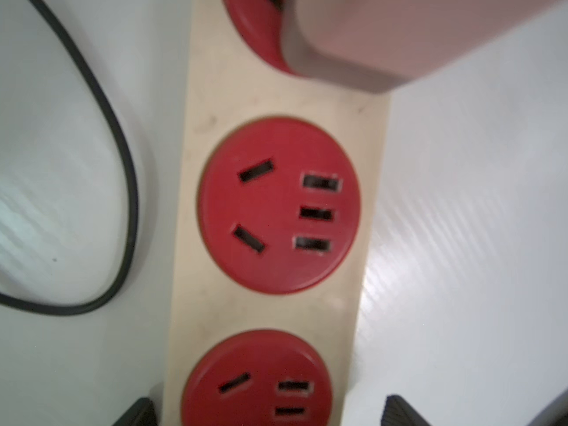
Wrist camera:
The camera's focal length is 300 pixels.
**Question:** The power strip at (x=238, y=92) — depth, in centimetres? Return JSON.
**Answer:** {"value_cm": 6.9}

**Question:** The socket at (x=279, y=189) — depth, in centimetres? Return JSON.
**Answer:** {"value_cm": 7.3}

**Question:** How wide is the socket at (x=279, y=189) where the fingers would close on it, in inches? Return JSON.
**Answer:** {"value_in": 1.6}

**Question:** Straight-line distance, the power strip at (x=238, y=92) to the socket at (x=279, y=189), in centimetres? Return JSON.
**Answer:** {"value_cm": 2.3}

